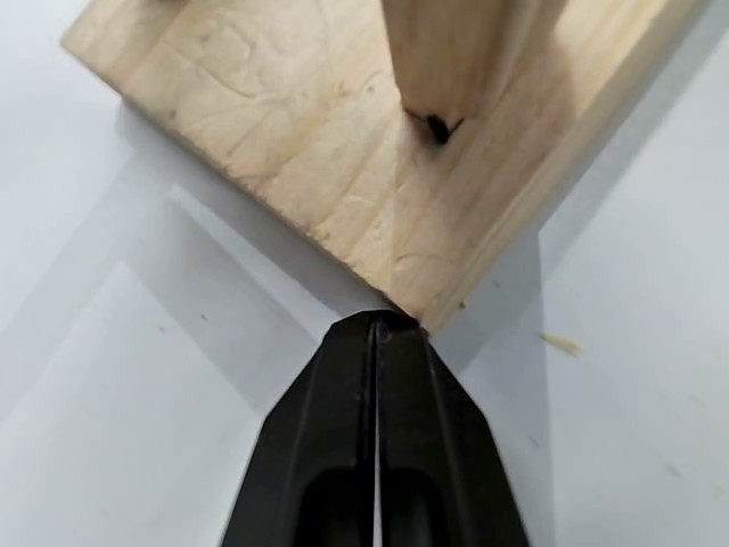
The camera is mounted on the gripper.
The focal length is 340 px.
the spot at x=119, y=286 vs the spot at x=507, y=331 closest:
The spot at x=507, y=331
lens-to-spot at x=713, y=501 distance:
2.9 inches
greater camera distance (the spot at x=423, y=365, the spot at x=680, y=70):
The spot at x=680, y=70
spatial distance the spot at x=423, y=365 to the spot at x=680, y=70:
4.3 inches
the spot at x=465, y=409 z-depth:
2.4 inches
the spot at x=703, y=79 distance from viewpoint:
3.6 inches
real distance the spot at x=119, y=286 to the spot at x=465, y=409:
4.7 inches
